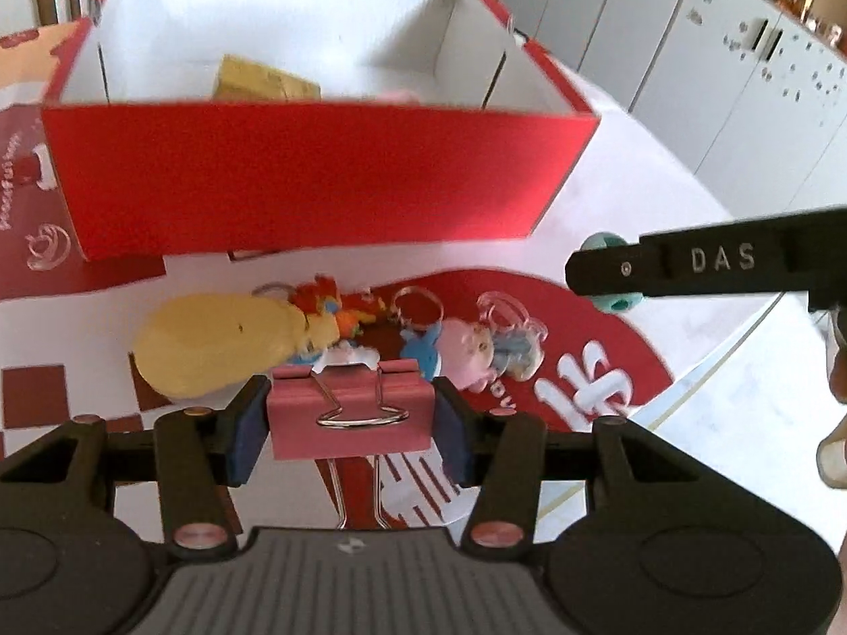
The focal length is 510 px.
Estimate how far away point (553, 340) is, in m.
0.271
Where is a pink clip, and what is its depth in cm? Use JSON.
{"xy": [341, 411], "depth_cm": 13.5}
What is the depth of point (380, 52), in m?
0.413
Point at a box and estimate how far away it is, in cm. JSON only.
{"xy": [161, 168], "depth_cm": 21.1}
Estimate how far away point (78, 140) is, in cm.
18.7
